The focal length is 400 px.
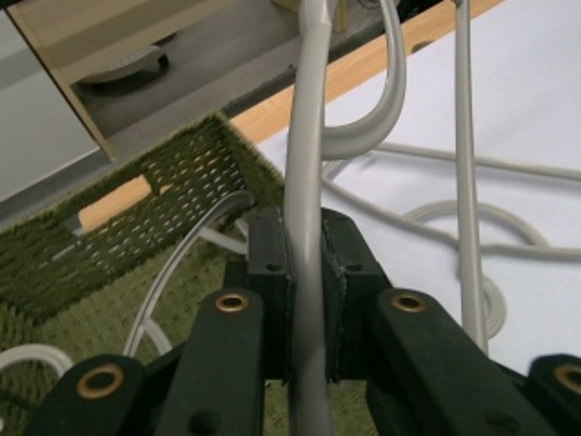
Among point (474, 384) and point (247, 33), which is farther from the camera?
point (247, 33)

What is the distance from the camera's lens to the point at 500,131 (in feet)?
1.468

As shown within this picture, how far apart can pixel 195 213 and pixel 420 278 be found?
224 mm

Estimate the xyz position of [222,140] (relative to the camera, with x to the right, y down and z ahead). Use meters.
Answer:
(-0.065, -0.073, 0.368)

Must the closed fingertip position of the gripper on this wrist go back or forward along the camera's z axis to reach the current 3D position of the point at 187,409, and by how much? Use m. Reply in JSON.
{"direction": "back", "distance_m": 0.067}

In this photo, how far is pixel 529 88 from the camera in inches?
19.05

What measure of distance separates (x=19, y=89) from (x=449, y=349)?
1455 mm

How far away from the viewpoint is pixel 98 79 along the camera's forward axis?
1.707m

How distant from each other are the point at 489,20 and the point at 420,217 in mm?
371

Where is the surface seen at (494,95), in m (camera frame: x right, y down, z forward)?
(0.241, -0.145, 0.485)

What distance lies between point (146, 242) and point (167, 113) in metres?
1.357

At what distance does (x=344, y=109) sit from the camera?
50.9 centimetres

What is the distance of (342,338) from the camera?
0.077 meters

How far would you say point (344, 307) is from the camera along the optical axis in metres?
0.077

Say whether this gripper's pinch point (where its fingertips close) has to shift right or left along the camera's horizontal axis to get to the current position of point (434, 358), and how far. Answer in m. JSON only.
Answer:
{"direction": "right", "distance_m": 0.021}

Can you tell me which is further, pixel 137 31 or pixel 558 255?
pixel 137 31

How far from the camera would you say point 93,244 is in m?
0.356

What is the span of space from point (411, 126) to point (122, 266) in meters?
0.358

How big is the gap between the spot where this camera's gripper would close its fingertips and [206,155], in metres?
0.277

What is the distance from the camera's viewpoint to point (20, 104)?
1.176 meters

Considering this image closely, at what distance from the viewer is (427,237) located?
0.379m

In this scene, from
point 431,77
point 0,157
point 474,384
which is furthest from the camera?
point 0,157

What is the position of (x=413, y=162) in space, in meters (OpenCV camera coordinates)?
(0.132, -0.060, 0.439)

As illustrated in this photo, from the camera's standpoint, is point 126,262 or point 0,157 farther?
point 0,157

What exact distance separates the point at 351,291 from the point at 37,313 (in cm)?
38.9

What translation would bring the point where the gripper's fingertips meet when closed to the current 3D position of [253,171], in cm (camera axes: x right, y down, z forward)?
(-3.3, -4.7, 22.5)

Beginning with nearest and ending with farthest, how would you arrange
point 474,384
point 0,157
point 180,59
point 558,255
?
1. point 474,384
2. point 558,255
3. point 0,157
4. point 180,59
